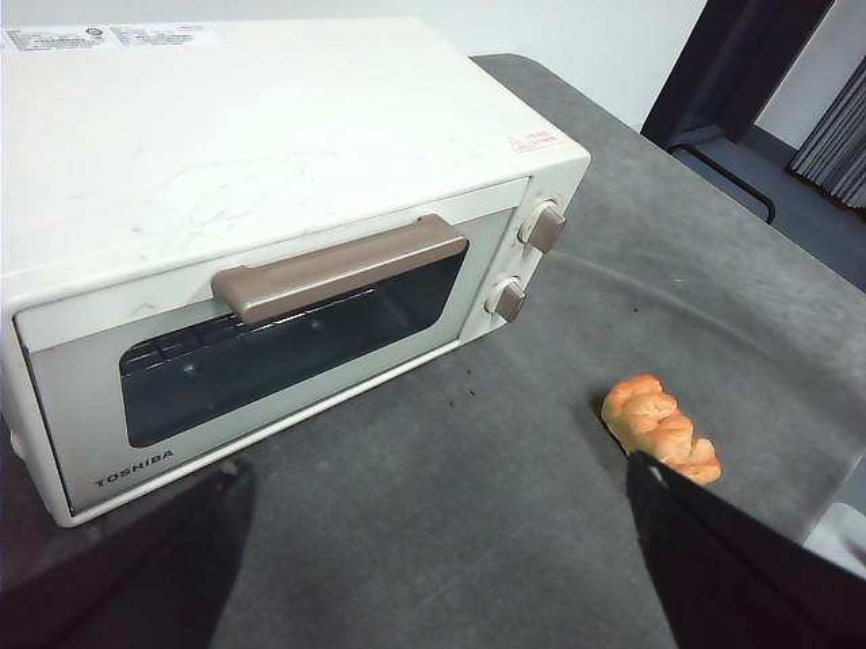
left or right from the jaws to the beige handle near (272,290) - Left
the beige handle forward separation from the jaw tips along the approach axis - 6.0 inches
side shift to align with the lumpy golden bread - Right 6.3 inches
gripper advance needed to reach the lumpy golden bread - 13.4 inches
